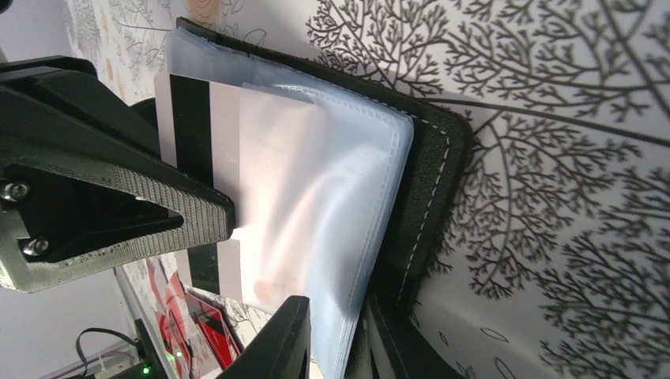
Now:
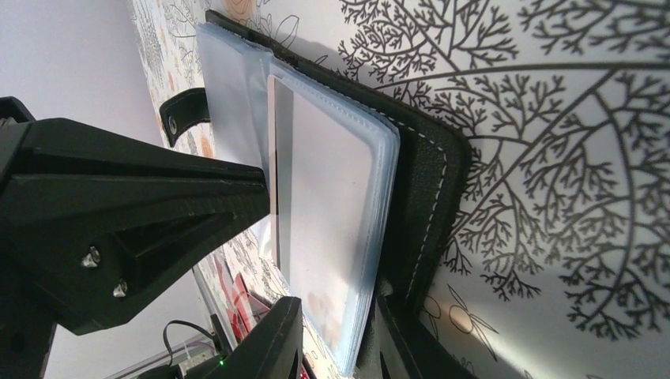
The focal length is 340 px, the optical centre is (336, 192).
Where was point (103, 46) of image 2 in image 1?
[20, 18]
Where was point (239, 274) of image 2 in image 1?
[175, 272]
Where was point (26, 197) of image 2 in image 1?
out of view
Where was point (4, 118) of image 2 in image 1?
out of view
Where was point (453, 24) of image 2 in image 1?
[398, 62]
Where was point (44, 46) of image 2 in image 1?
out of view
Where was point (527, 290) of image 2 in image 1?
[443, 268]
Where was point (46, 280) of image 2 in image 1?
out of view
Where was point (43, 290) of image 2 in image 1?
out of view
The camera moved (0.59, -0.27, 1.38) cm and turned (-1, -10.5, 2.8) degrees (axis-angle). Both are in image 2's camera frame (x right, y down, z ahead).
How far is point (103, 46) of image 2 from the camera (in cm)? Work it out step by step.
Same point in image 1: (20, 18)
Lens distortion: small
Without the rotation = (20, 18) rotated by (1, 10.5, -2.8) degrees = (112, 47)
Shift in x = 112 - 103 = 9 px, too small to triangulate
Estimated depth ≈ 52.0 cm
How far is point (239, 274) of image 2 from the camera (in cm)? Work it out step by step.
Same point in image 1: (175, 272)
Lens distortion: small
Without the rotation = (175, 272) rotated by (1, 10.5, -2.8) degrees = (250, 267)
Shift in x = 250 - 239 = 11 px
Pixels from centre = 250 - 336 = -86 px
Depth = (focal length * move right - pixels from centre * move ahead) / shift = (340 * 0.59 - (-86) * 1.38) / 11 = (200.6 - (-118.68)) / 11 = 319.28 / 11 = 29.0 cm
